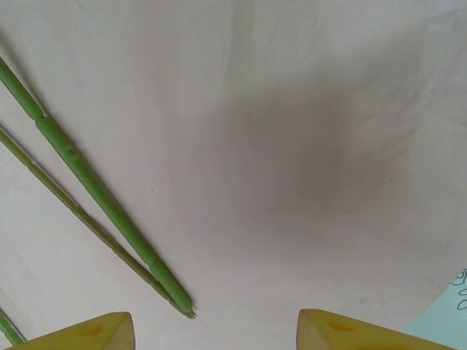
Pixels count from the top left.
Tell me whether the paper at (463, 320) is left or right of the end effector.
right
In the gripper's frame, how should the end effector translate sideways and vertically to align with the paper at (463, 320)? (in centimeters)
right: 9.7, down: 3.1
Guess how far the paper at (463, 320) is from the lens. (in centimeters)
13.6
